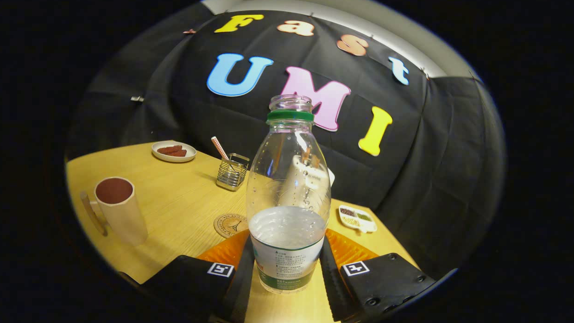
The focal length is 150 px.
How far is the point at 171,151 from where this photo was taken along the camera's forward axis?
1.624 feet

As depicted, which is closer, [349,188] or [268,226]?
[268,226]

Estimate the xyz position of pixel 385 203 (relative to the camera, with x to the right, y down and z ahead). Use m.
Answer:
(0.599, 0.287, 0.748)

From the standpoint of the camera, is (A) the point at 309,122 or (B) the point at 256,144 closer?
(A) the point at 309,122

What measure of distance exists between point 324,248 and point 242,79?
0.796 m

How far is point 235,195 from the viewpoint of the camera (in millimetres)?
369

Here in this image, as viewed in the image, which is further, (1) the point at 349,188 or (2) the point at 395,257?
(1) the point at 349,188

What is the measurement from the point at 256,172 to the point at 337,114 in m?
0.679

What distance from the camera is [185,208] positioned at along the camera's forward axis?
0.260 m

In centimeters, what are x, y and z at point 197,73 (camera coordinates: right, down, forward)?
(-50.5, -57.6, 60.7)

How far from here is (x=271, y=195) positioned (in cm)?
9.2

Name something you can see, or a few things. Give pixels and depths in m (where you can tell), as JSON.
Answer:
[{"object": "clear plastic bottle", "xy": [288, 198]}, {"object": "small white dish", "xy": [357, 218], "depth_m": 0.444}, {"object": "wire holder", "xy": [232, 172]}, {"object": "wooden table", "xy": [182, 212], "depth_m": 0.244}, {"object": "striped straw", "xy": [219, 147], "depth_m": 0.368}, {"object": "small plate", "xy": [173, 151], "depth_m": 0.502}]

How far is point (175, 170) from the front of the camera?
0.417 m

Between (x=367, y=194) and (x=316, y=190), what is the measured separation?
81.2 cm

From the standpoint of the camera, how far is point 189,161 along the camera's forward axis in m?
0.517

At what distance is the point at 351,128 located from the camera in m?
0.680

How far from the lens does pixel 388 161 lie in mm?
717

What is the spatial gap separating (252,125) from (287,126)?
61.7cm
